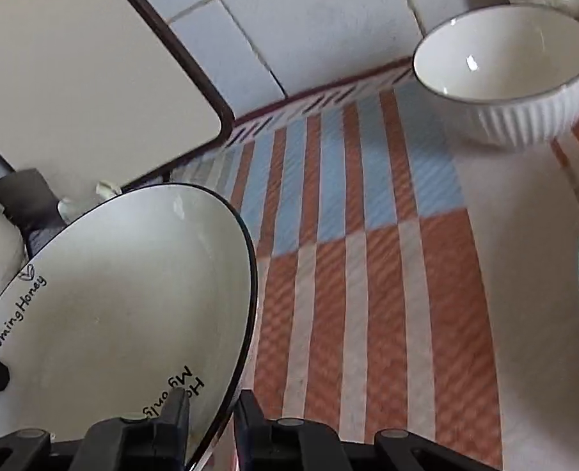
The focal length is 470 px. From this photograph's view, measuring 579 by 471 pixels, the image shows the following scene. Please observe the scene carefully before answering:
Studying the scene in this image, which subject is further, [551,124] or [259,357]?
[259,357]

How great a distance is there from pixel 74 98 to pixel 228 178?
18.1cm

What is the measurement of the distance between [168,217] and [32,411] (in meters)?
0.115

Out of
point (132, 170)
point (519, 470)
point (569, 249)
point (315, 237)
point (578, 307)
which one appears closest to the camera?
point (519, 470)

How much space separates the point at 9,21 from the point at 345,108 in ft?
1.077

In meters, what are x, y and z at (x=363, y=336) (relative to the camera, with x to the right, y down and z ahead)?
(0.040, 0.052, 0.246)

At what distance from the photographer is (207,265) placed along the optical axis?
19.7 cm

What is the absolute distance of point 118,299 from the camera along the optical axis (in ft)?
0.713

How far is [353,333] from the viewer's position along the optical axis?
9.85 inches

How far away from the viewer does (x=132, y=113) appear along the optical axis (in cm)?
43.9

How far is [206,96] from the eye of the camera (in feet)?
1.383

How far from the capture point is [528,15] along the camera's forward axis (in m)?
0.270

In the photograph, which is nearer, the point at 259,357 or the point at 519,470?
the point at 519,470

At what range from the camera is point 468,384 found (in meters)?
0.201

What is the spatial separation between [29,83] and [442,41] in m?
0.389

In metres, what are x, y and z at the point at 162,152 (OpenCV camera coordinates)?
(-0.126, -0.086, 0.467)

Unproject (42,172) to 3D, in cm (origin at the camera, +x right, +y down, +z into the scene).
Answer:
(-28.3, -8.0, 50.0)

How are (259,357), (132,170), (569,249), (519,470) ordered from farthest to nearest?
(132,170)
(259,357)
(569,249)
(519,470)

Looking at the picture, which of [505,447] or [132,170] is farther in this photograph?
[132,170]

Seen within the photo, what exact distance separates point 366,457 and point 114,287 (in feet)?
0.562

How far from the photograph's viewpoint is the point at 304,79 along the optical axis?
1.493ft

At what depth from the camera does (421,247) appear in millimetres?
266
